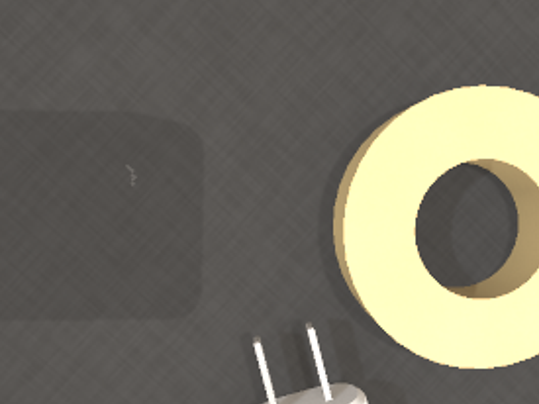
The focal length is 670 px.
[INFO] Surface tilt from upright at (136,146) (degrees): 90
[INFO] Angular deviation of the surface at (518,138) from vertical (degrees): 90
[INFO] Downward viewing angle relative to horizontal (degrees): 88
